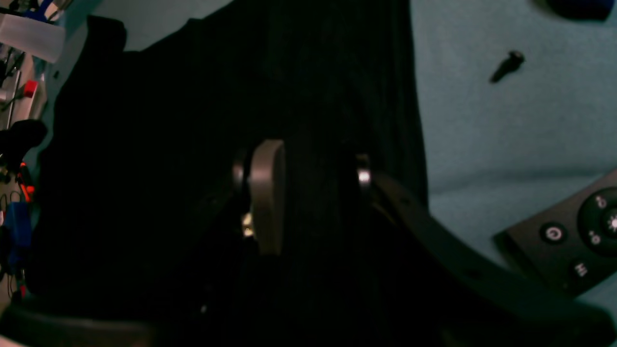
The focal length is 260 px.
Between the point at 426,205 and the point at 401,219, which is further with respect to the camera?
the point at 426,205

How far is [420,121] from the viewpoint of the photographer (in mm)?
166

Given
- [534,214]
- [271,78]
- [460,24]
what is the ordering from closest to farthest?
1. [534,214]
2. [460,24]
3. [271,78]

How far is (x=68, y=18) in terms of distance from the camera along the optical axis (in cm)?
49.2

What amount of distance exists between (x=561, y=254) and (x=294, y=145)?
0.154 m

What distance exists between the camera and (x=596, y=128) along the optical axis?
12.6 cm

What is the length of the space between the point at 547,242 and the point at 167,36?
381 millimetres

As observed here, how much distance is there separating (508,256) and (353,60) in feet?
0.492

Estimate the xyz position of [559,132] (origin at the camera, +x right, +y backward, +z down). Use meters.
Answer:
(0.128, -0.133, -0.021)

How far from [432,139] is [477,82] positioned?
0.041 meters

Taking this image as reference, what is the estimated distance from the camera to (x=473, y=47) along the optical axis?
0.517 feet

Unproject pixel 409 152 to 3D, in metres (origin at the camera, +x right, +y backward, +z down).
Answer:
(0.064, -0.167, -0.014)

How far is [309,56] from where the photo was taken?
196 millimetres

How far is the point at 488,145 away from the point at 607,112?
51mm

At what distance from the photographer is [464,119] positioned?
15.5 cm

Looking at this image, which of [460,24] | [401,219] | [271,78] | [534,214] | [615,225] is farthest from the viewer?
[271,78]

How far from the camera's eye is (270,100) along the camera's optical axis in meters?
0.206

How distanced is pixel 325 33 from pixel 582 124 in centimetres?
16.5

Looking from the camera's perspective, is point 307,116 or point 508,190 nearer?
point 508,190

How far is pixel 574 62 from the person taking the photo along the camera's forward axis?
0.133m

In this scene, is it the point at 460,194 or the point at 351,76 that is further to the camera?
the point at 351,76

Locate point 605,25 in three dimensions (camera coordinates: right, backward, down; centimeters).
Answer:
(14.9, -12.9, -7.4)

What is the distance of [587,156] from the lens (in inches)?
4.97
